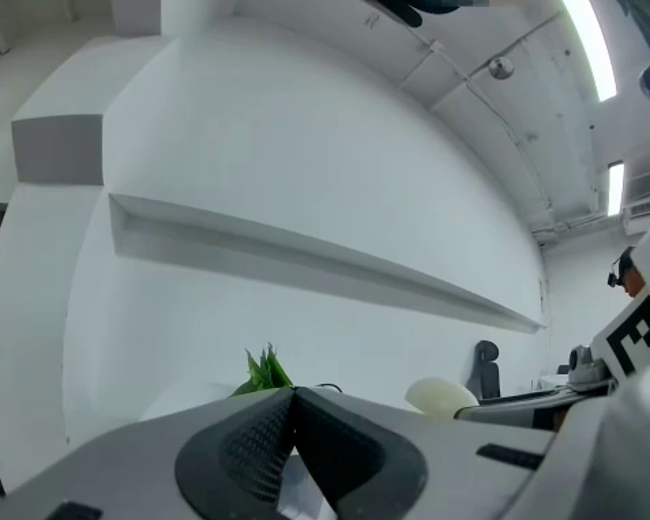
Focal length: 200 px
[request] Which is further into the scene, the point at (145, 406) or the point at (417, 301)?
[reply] The point at (417, 301).
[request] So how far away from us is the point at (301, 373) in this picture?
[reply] 28 inches.
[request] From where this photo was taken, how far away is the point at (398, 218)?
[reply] 37 inches.
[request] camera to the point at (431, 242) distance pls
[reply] 40 inches.
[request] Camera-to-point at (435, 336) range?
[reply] 44 inches.
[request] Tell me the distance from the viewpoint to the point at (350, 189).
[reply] 33 inches.
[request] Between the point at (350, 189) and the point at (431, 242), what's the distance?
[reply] 20 inches.
